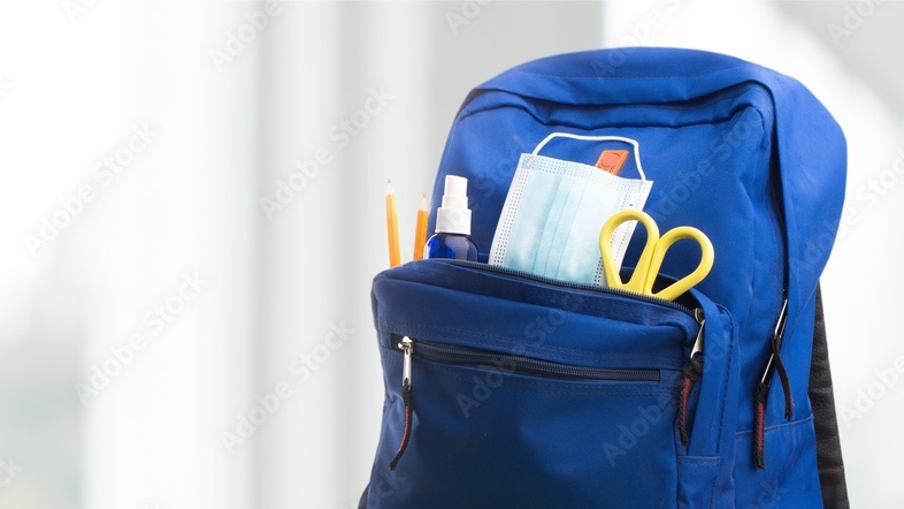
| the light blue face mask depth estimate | 122.6 centimeters. |
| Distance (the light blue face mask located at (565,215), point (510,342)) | 11.1 centimeters. |
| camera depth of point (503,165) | 131.6 centimeters. |
